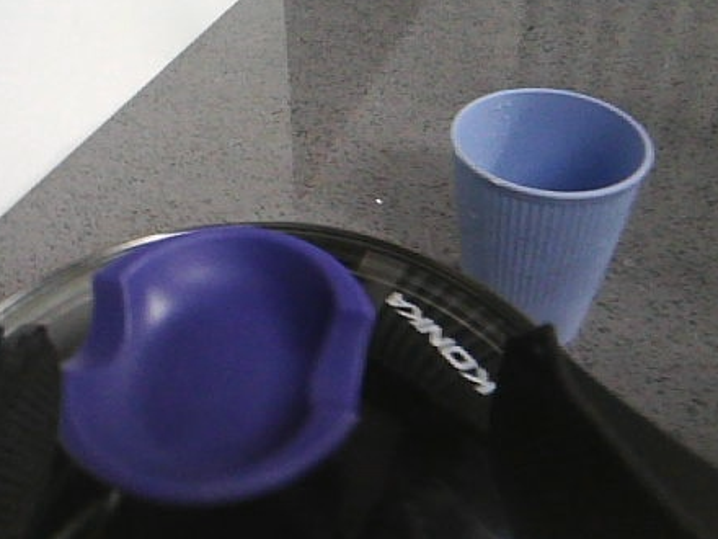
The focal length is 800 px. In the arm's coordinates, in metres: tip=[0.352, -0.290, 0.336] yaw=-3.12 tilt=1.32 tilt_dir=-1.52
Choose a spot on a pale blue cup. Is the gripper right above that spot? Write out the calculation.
Pale blue cup: at (552, 164)
Going straight down, the gripper lands at: (286, 483)
Offset right in the image ≈ 0.125 m
Offset up in the image ≈ 0.241 m
Image right, in the arm's axes = (cos(yaw), sin(yaw)) = (cos(-3.12), sin(-3.12)) = (-1.000, -0.022)
Image up, in the arm's axes = (-sin(yaw), cos(yaw)) = (0.022, -1.000)
Move = offset right × image right + offset up × image up = 0.125 × (-1.000, -0.022) + 0.241 × (0.022, -1.000) = (-0.120, -0.244) m
New position = tip + move = (0.352, -0.290) + (-0.120, -0.244) = (0.232, -0.534) m
Distance to move = √((-0.120)² + (-0.244)²) = 0.272 m
Lined up (within 0.02 m)? 0.272 ≥ 0.02, so no
